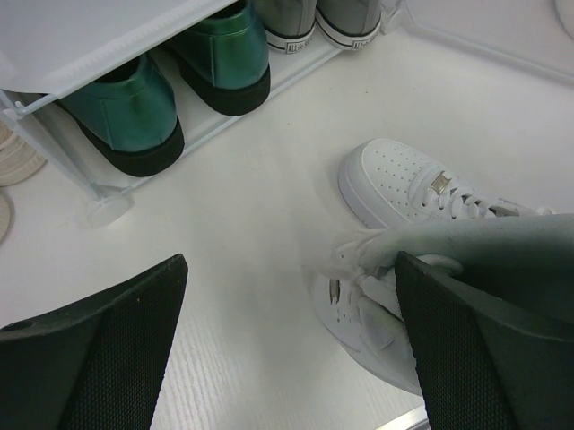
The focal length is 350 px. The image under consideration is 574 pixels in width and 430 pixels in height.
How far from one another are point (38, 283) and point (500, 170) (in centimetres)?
49.5

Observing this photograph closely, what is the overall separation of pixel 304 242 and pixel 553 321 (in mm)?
279

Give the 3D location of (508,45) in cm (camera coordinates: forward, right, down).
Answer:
(46.8, 29.1, -23.1)

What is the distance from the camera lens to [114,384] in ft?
0.294

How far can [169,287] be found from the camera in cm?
12.7

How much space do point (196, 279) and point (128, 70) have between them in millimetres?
184

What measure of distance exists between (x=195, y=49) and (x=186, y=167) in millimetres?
112

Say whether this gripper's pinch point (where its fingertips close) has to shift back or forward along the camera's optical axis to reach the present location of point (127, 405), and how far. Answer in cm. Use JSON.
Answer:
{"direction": "back", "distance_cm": 5.3}

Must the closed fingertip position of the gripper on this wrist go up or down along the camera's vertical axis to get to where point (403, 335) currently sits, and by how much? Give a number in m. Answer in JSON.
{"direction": "down", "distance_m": 0.032}

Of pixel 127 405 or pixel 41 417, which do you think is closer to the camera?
pixel 41 417

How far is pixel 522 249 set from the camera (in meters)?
0.129

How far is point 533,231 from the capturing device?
0.404ft

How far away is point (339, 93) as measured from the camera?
0.412 meters

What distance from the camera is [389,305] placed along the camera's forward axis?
0.155m

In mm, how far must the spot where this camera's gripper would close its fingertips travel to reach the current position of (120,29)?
188

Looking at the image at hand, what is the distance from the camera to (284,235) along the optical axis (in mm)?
353

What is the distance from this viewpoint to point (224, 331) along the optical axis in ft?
1.045

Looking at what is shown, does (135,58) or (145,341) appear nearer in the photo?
(145,341)

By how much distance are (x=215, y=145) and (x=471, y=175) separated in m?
0.290

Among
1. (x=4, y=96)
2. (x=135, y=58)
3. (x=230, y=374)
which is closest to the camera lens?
(x=4, y=96)

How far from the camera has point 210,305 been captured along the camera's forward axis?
1.061ft

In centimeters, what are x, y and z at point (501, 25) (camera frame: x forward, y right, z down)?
(47.8, 28.8, -26.3)

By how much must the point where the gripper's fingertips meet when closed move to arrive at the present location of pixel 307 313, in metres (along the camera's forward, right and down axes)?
(0.184, 0.016, 0.073)

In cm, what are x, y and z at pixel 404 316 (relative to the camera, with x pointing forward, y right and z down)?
(13.5, 4.3, 3.9)

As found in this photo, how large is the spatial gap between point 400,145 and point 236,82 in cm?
16.9

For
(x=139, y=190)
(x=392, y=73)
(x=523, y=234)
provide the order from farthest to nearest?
(x=392, y=73) → (x=139, y=190) → (x=523, y=234)

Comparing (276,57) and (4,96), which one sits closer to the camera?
(4,96)
